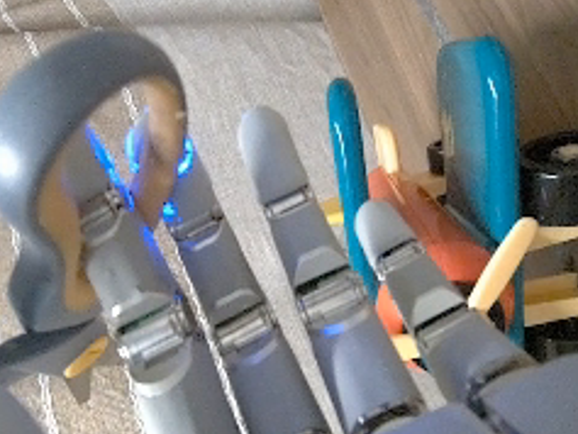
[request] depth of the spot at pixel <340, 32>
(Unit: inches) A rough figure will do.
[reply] Seen from the camera, the spot at pixel <340, 32> lies at a depth of 32 inches.
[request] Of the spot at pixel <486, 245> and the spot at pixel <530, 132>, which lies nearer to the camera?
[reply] In this photo, of the spot at pixel <486, 245> and the spot at pixel <530, 132>, the one closer to the camera is the spot at pixel <486, 245>.
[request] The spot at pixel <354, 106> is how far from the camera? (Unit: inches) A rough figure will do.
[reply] The spot at pixel <354, 106> lies at roughly 12 inches from the camera.
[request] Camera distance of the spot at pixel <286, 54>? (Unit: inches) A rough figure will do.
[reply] Along the camera's viewing axis, the spot at pixel <286, 54> is 34 inches out.
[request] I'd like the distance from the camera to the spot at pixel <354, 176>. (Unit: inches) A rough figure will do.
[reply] The spot at pixel <354, 176> has a depth from the camera of 12 inches.
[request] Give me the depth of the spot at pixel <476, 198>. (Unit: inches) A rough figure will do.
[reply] Measured from the camera, the spot at pixel <476, 198> is 13 inches away.
